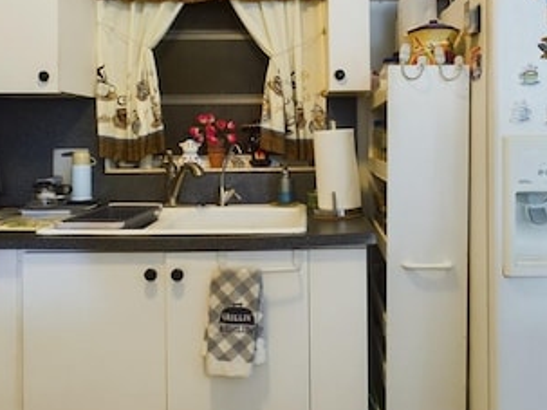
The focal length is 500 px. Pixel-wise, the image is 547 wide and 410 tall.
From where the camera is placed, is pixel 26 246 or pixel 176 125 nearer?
pixel 26 246

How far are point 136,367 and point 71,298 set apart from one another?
0.29 m

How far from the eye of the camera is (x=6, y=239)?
5.45ft

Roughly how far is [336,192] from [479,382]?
76cm

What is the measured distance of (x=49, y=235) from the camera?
1659 mm

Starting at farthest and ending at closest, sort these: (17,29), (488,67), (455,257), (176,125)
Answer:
(176,125), (17,29), (455,257), (488,67)

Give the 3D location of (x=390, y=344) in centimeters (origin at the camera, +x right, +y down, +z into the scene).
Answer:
(38, 42, 162)

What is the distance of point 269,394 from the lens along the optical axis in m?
1.69

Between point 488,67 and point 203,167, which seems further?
point 203,167

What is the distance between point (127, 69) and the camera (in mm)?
2176

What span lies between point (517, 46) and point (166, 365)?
1411 millimetres

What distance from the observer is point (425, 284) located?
1.57 m

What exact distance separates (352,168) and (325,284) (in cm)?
48

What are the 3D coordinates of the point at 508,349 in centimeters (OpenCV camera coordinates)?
(64, 38, 137)

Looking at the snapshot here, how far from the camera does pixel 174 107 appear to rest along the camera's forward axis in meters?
2.29

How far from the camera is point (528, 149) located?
4.09 ft

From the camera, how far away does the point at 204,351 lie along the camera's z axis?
1.65 m

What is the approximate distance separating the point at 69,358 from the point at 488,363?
1.27 metres

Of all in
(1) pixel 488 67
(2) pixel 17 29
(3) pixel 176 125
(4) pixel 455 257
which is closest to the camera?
(1) pixel 488 67

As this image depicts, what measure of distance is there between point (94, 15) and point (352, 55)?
1150 millimetres

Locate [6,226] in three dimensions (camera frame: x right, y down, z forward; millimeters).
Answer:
(-886, 51, 1803)

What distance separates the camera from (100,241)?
1621mm

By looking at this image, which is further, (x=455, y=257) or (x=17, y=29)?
(x=17, y=29)
